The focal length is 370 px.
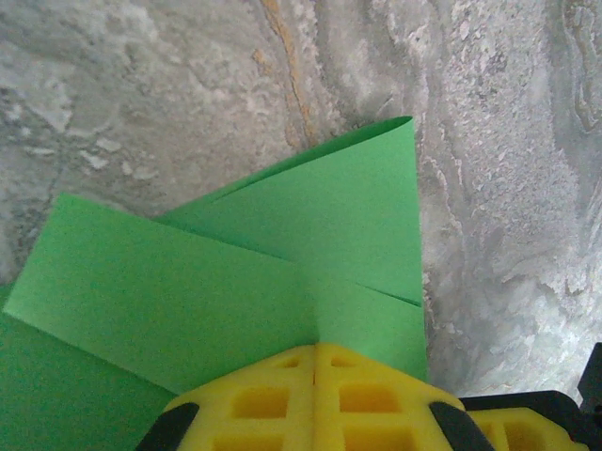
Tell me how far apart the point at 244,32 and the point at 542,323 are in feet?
0.690

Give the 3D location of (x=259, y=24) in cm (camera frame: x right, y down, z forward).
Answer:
(-0.8, -3.4, 6.1)

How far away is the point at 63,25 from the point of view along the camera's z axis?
0.153ft

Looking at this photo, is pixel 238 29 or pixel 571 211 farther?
pixel 571 211

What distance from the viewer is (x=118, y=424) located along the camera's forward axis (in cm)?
6.8

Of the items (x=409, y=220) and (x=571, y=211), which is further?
(x=571, y=211)

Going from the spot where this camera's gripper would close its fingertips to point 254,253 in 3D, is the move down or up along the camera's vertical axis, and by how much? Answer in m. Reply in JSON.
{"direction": "up", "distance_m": 0.030}

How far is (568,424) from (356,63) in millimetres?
119

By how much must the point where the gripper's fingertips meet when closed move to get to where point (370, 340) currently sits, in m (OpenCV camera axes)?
(0.016, -0.003, 0.009)

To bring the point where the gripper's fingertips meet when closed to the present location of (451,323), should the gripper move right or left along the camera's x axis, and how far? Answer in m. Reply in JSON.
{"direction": "right", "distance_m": 0.052}

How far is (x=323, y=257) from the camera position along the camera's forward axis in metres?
0.084

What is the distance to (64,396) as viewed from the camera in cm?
6.1

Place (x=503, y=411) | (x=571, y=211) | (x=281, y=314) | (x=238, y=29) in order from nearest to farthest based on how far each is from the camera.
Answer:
(x=238, y=29) → (x=281, y=314) → (x=503, y=411) → (x=571, y=211)

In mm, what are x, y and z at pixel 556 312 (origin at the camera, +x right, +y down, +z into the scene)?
(141, 49, 205)

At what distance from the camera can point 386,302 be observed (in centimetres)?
10.0

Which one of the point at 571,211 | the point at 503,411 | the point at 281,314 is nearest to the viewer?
the point at 281,314

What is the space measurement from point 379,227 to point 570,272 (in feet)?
0.555

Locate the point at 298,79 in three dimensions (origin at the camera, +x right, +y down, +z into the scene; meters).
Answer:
(-0.001, -0.027, 0.069)

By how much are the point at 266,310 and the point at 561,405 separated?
103 mm

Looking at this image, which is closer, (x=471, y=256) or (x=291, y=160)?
(x=291, y=160)

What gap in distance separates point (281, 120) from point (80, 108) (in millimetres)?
33

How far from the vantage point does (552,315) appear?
0.203 meters

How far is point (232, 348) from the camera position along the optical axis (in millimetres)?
76

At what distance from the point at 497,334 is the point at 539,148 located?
0.269 ft

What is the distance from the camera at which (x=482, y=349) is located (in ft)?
0.517

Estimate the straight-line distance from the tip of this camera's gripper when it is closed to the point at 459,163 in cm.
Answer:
7.0

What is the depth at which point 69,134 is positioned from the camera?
50mm
